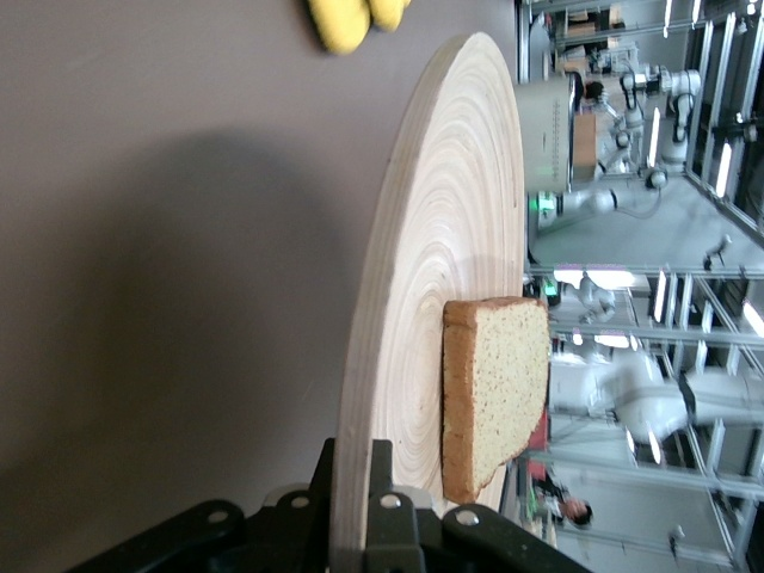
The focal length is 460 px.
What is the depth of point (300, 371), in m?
0.334
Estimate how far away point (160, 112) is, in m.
0.212
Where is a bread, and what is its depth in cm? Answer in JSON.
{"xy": [494, 337], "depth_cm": 26.8}
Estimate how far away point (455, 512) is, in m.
0.111
